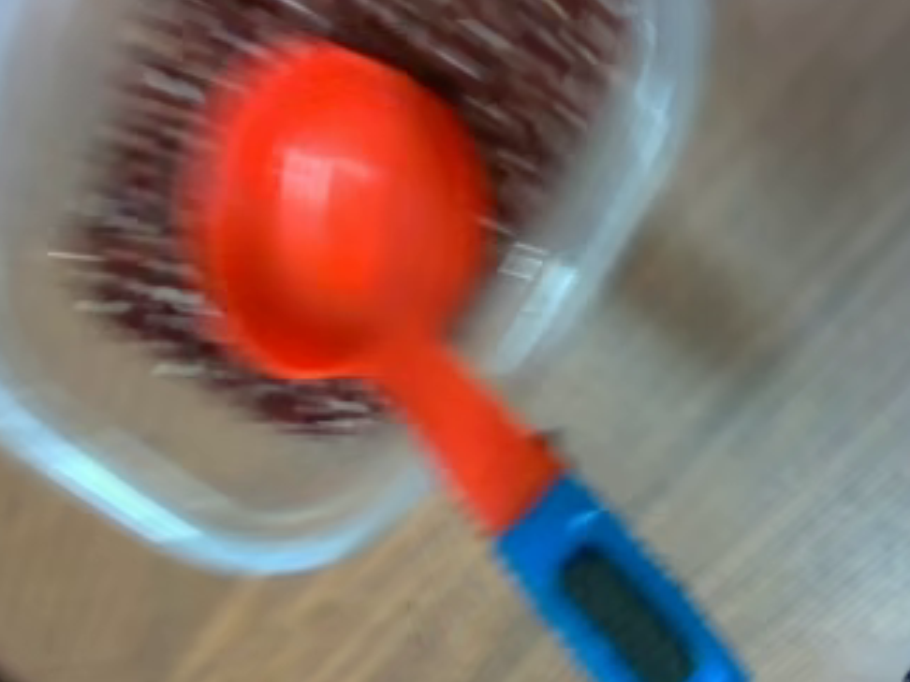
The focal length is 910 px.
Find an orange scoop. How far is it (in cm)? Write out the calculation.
Pixel: (335, 200)
Opposite edges: (222, 332), (483, 264)
Size in the image = √((483 − 222)² + (332 − 264)²) = 270 px
Actual size ≈ 6.0 cm
Depth = focal length × actual size / size in the image = 910 × 6.0 / 270 = 20.2 cm
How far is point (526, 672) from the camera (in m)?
0.287
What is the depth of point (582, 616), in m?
0.157
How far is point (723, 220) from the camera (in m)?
0.214
